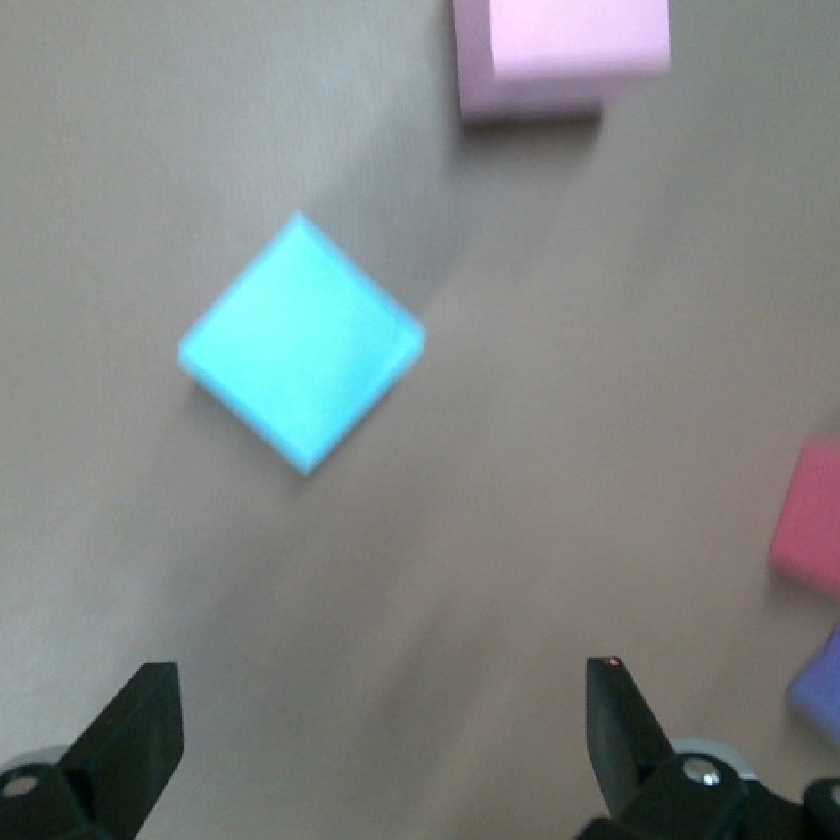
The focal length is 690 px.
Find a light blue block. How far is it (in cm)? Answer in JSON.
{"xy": [302, 345], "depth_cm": 22.7}
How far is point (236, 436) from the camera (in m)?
0.29
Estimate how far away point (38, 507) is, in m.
0.28
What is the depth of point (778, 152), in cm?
30.4
